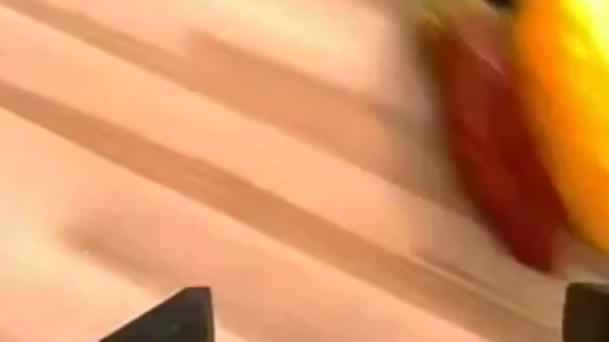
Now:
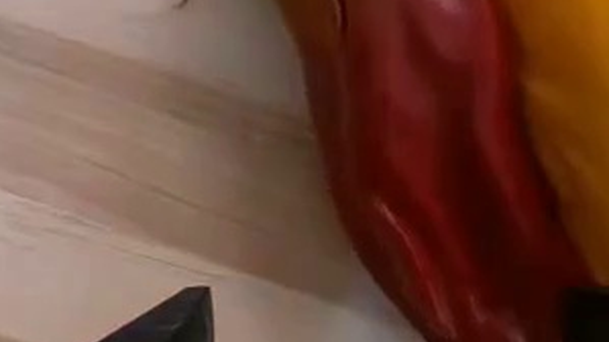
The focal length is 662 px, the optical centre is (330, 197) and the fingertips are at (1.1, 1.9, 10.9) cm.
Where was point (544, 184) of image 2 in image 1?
[538, 162]
